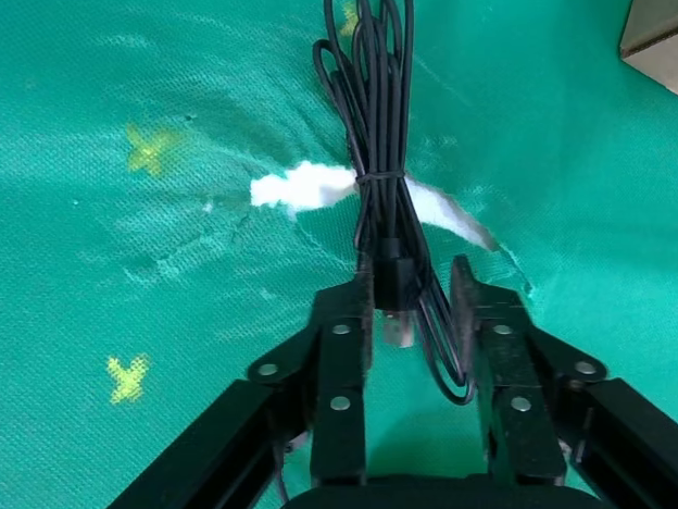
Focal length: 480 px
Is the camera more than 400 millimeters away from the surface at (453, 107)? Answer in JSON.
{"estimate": false}
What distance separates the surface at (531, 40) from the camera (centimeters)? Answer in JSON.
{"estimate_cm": 17.2}
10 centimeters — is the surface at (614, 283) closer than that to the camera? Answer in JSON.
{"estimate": false}
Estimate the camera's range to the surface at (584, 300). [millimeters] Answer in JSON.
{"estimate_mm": 177}
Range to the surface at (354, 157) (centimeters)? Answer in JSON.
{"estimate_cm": 15.1}
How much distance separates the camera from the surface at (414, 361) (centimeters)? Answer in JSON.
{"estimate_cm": 16.1}
